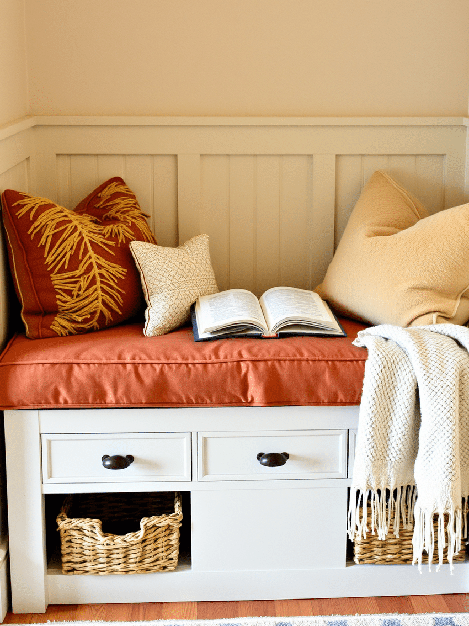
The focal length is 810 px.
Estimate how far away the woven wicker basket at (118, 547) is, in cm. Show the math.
Opposite edges: (56, 521), (182, 516)
Actual span ≈ 30.5 cm
Span in the image = √((182 − 56)² + (521 − 516)²) = 126 px
Distance from the camera = focal length × actual span ÷ span in the image = 810 × 30.5 ÷ 126 = 196.1 cm
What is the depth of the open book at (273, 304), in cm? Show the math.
Opposite edges: (191, 315), (331, 311)
Actual span ≈ 35.5 cm
Span in the image = √((331 − 191)² + (315 − 311)²) = 140 px
Distance from the camera = focal length × actual span ÷ span in the image = 810 × 35.5 ÷ 140 = 205.4 cm
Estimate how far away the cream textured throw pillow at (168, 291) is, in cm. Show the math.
Opposite edges: (142, 241), (158, 335)
Actual span ≈ 25.2 cm
Span in the image = √((158 − 142)² + (335 − 241)²) = 95 px
Distance from the camera = focal length × actual span ÷ span in the image = 810 × 25.2 ÷ 95 = 214.9 cm
